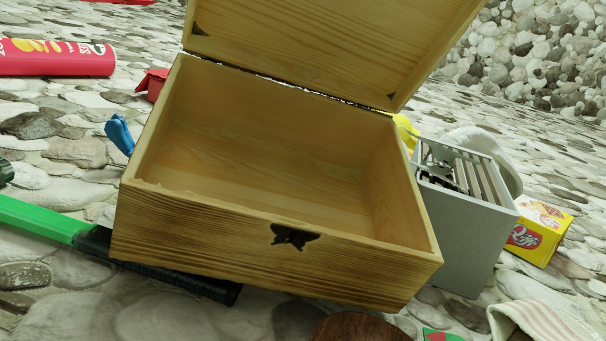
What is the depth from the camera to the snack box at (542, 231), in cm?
66.7
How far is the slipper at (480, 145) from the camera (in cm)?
76.5
